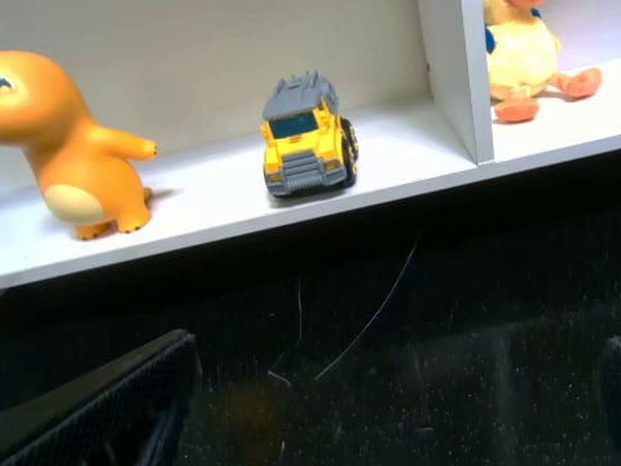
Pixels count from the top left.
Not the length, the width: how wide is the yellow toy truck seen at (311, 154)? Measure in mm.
66 mm
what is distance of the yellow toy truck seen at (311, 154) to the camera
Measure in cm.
28.1 cm
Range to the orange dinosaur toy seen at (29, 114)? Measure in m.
0.265 m
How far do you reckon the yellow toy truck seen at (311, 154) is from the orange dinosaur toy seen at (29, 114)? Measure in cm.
18.0 cm
